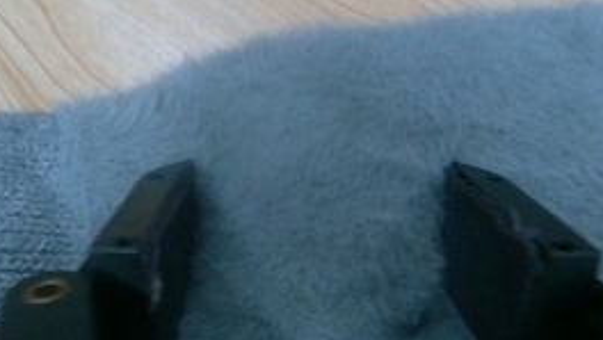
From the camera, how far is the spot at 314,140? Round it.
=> Roughly 0.11 meters.
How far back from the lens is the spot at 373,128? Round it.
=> Roughly 0.12 meters.
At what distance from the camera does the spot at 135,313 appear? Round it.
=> Roughly 0.07 meters.
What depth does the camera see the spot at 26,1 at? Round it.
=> Roughly 0.15 meters.
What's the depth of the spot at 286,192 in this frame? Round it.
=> Roughly 0.11 meters.
